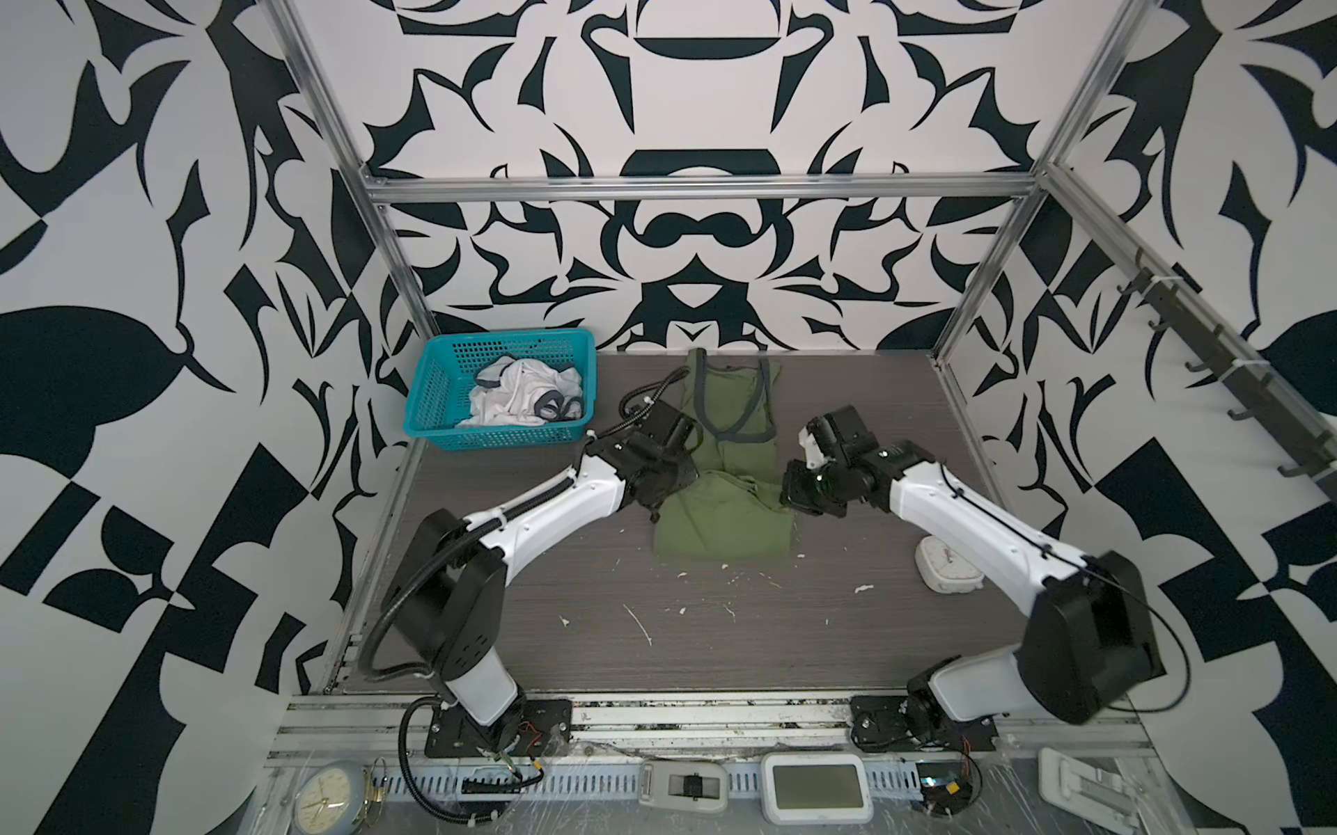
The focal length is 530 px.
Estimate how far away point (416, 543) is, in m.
0.470
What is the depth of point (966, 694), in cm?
59.9
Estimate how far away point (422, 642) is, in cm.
44.7
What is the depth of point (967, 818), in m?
0.687
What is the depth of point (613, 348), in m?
1.278
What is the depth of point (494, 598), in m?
0.467
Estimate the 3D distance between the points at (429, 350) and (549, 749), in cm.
78.2
